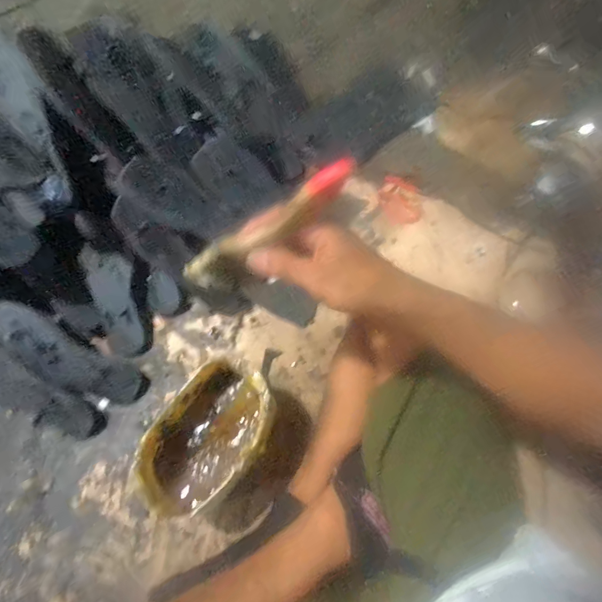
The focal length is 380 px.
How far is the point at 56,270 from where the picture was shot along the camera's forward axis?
1.865ft

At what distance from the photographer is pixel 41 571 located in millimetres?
505

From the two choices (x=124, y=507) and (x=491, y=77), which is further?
(x=491, y=77)

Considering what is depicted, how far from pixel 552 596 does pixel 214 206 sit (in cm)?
59.5

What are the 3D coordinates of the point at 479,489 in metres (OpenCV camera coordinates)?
(0.187, 0.197, 0.393)

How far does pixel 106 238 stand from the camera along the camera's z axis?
1.917 ft

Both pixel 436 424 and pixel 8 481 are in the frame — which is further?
pixel 8 481

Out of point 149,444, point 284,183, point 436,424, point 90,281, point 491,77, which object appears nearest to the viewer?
point 436,424

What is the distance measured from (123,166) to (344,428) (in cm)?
48.6

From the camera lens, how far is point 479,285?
66.9 cm

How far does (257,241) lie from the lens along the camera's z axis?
1.035 ft

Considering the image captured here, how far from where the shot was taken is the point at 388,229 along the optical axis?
69.3cm

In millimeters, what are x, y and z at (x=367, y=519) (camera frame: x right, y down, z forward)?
(78, 258, 441)

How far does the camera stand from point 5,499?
1.758 feet

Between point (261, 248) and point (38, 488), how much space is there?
52.4cm

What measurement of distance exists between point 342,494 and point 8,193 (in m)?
0.595

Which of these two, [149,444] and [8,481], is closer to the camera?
[149,444]

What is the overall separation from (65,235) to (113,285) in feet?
0.323

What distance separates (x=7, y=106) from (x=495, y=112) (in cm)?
90.7

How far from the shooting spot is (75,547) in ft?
1.707

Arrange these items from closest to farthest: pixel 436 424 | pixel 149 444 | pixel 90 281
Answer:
pixel 436 424
pixel 149 444
pixel 90 281

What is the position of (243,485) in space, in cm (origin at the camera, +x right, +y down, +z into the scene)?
(-8.4, 27.2, 55.1)

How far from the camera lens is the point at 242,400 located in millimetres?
549
